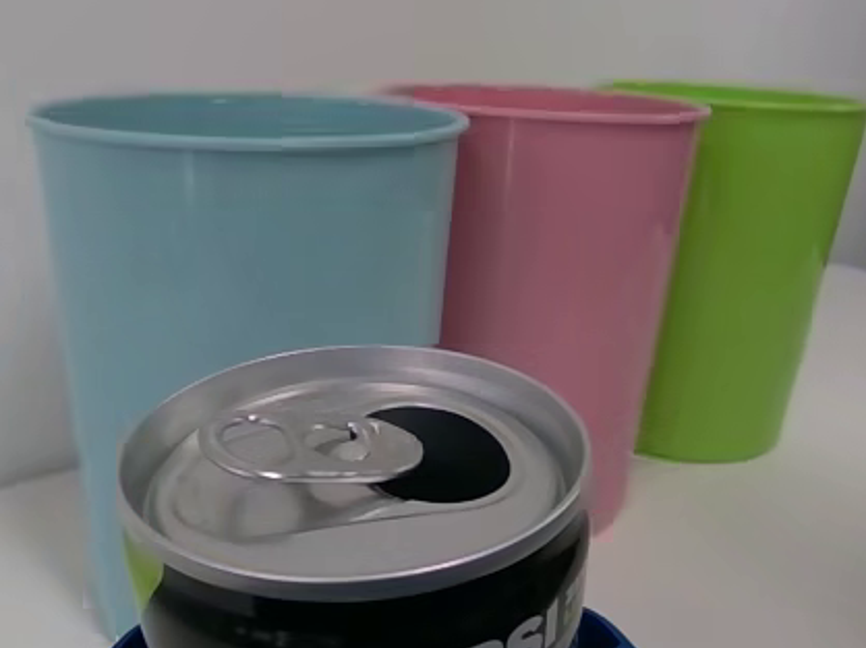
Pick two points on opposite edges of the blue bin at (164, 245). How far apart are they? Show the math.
Real size ~ 13.8 cm
Opposite edges: (69, 371), (439, 321)
Apparent size = sqrt((439 - 69)**2 + (371 - 321)**2) = 373 px
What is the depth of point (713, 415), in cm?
49.9
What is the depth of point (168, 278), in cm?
25.7
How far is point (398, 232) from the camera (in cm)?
27.3
